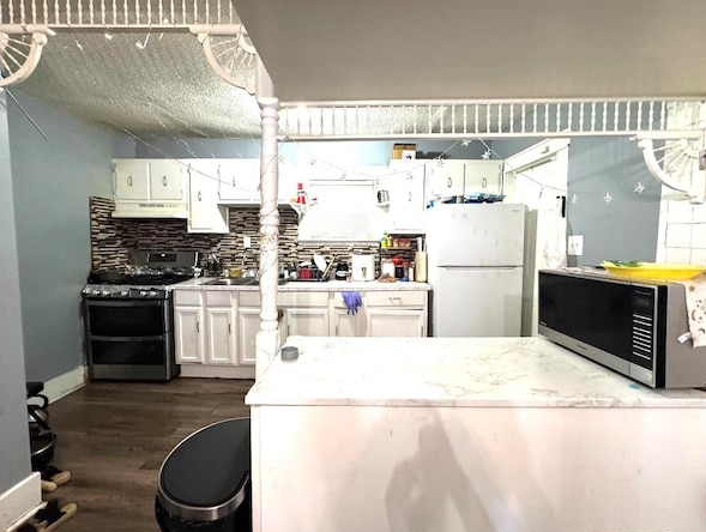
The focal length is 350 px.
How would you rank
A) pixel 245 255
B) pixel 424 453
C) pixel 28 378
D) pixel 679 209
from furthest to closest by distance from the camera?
pixel 245 255 > pixel 28 378 > pixel 679 209 > pixel 424 453

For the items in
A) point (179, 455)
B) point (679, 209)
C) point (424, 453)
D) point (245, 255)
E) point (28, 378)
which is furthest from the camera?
point (245, 255)

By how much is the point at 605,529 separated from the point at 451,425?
1.73 ft

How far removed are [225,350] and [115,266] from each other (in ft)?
4.78

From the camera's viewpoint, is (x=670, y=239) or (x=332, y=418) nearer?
(x=332, y=418)

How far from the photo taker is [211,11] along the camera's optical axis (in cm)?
157

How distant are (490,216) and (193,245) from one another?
2.89 meters

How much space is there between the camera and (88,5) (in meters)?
1.54

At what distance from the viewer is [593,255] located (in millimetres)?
2031

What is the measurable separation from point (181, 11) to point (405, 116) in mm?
1707

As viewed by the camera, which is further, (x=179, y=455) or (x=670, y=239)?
(x=670, y=239)

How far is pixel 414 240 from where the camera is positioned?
11.3 ft

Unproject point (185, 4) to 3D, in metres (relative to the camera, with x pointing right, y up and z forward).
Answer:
(-0.72, 1.13, 1.48)

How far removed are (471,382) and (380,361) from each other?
33cm

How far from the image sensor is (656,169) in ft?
4.48

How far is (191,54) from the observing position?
1925 mm

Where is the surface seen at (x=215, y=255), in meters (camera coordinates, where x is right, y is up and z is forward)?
(-1.43, 0.11, 3.61)

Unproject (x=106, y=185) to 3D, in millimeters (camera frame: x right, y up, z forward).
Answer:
(-2348, 771, 3298)

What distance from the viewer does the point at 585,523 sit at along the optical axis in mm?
995

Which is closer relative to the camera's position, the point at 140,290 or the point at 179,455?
the point at 179,455

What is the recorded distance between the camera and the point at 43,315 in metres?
2.73

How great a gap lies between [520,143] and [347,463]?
2812 millimetres

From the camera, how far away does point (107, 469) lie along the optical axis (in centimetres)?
200
